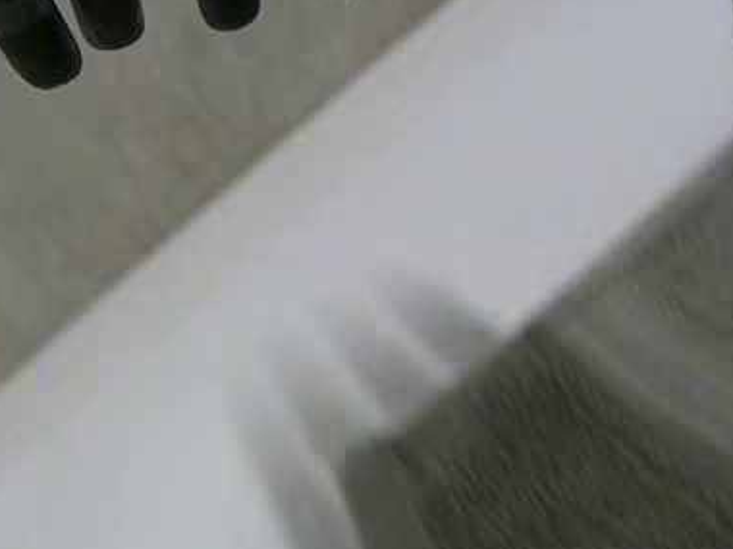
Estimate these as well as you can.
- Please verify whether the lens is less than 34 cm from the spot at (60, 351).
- nope
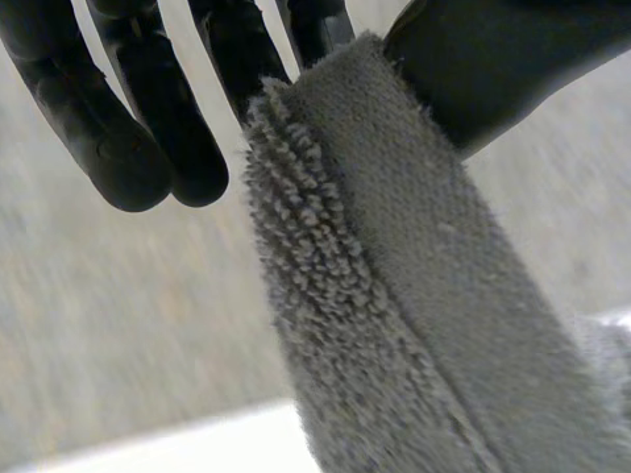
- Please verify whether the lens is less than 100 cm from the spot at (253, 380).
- yep
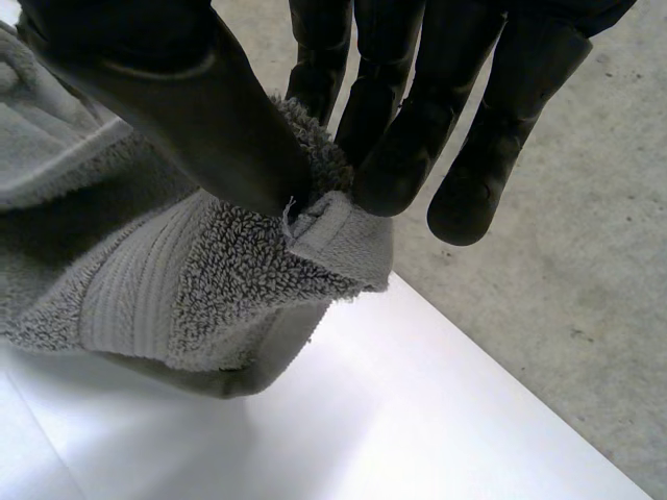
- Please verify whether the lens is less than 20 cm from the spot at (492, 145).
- yep
